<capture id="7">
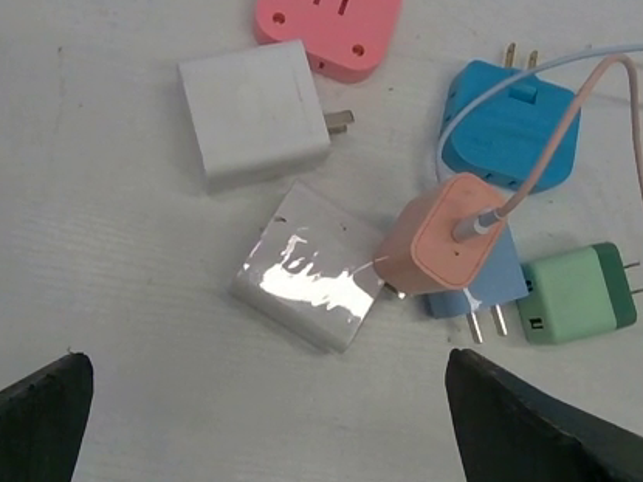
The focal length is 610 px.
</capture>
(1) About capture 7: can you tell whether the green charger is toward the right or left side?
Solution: right
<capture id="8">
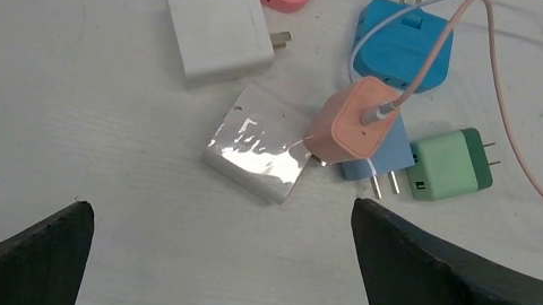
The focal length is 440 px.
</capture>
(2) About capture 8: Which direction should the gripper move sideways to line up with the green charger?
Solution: right
